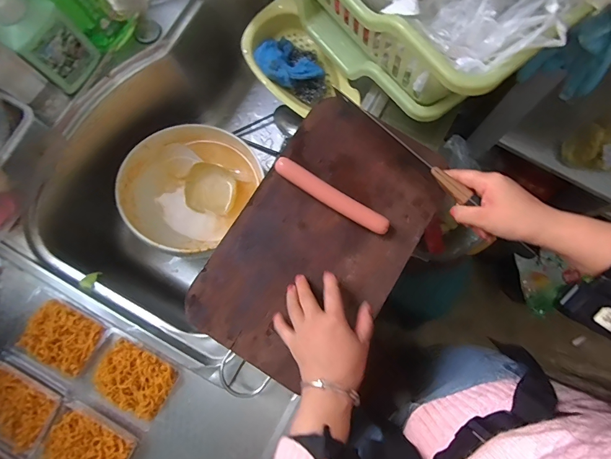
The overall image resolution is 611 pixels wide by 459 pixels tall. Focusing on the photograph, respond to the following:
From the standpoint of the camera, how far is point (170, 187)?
66.5 cm

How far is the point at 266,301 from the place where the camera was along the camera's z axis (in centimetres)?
45.7

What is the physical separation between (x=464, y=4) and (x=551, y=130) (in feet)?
2.050

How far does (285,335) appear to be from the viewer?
41.8 centimetres

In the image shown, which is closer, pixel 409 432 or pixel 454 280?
pixel 409 432

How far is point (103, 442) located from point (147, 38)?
57.4 centimetres

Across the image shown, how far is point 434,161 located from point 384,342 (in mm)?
839

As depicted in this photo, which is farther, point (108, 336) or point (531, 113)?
point (531, 113)

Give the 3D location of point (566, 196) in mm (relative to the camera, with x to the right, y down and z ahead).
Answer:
(753, -96, 1062)

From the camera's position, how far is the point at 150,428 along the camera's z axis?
45.7 centimetres

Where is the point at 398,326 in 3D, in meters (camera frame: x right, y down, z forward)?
(0.307, 0.319, 1.212)

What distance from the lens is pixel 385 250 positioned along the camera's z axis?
47.2 centimetres

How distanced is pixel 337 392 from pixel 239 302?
16.4 centimetres

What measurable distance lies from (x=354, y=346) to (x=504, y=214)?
0.665 ft

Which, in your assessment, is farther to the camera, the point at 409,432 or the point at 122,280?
the point at 122,280

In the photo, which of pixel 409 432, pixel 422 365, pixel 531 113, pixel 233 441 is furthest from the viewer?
pixel 422 365

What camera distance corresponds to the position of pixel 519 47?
0.368 m

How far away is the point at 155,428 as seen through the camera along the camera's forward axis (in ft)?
1.501

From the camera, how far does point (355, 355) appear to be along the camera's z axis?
37.3 centimetres

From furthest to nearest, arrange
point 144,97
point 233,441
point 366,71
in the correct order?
point 144,97, point 366,71, point 233,441

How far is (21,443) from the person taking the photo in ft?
1.452

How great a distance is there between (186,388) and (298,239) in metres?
0.245

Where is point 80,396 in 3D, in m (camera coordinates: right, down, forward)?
(-0.284, 0.211, 0.465)
